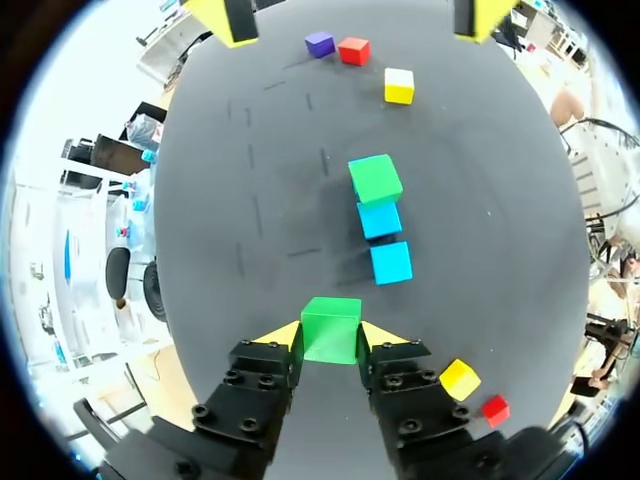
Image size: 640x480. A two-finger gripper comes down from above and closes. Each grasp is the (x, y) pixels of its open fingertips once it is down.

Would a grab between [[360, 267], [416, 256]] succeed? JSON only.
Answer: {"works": true}

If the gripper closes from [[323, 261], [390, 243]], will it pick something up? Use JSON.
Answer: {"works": false, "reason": "finger_hits_object"}

